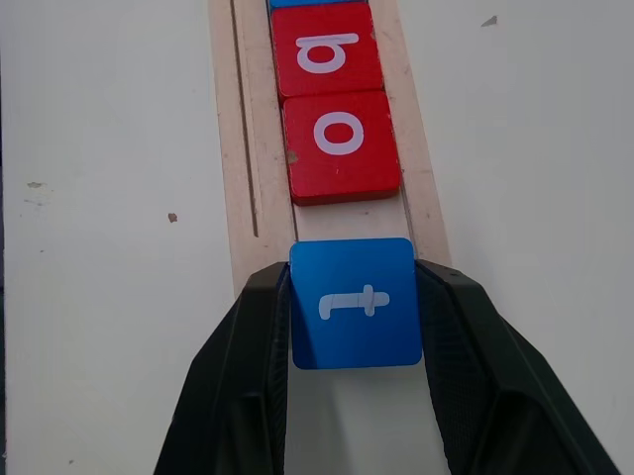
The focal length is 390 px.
the wooden tray @ (240, 148) depth from viewpoint - 5 inches.
pixel (386, 252) depth from viewpoint - 4 inches.
pixel (418, 127) depth from viewpoint - 5 inches.
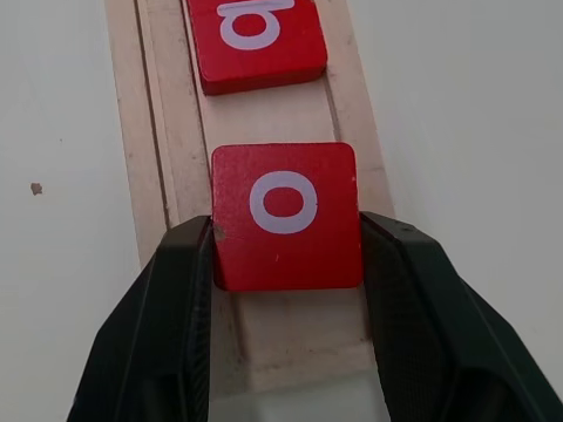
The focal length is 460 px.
the red tile @ (285, 216) depth from viewpoint - 4 inches.
pixel (243, 127) depth from viewpoint - 5 inches.
pixel (289, 213) depth from viewpoint - 4 inches.
